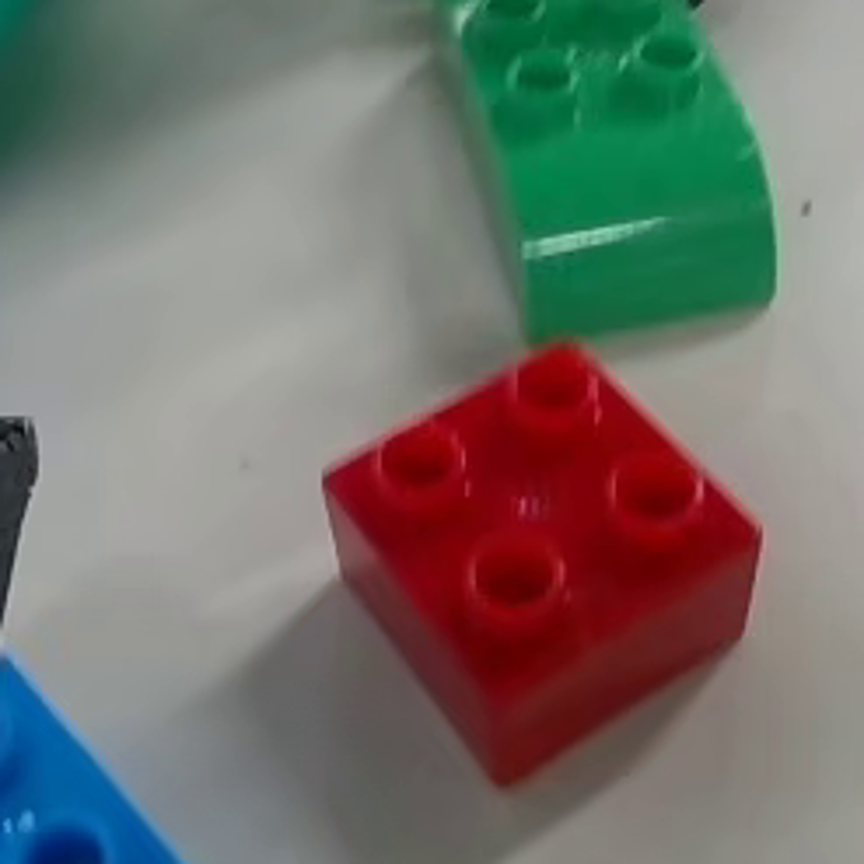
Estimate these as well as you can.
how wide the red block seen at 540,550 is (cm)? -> About 3.3 centimeters.
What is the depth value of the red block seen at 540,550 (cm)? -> About 12.6 centimeters.
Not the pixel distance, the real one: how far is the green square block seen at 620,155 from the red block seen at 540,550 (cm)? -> About 6.4 centimeters.
